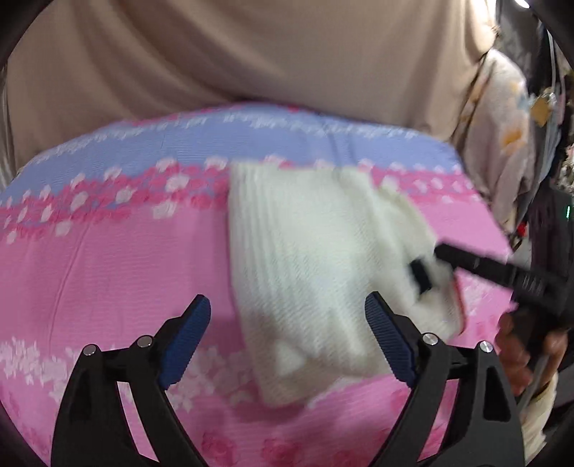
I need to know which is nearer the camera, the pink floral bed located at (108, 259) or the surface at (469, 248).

the pink floral bed located at (108, 259)

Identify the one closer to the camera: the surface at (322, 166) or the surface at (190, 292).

The surface at (190, 292), it seems.

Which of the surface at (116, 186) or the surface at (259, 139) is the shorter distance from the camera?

the surface at (116, 186)

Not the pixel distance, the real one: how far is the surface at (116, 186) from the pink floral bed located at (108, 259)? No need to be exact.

The distance is about 134 mm.

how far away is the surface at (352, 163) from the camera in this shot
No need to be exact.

Close to 384 mm.

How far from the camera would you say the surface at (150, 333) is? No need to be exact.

It's about 156 mm away.

